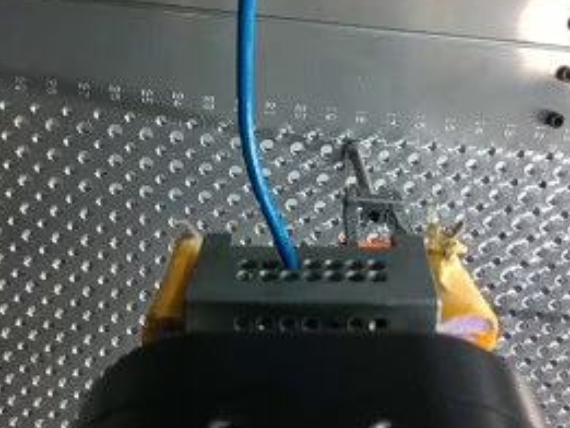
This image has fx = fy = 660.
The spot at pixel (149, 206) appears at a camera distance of 0.48 m.
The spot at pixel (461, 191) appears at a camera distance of 0.47 m.
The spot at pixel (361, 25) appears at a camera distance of 0.43 m.
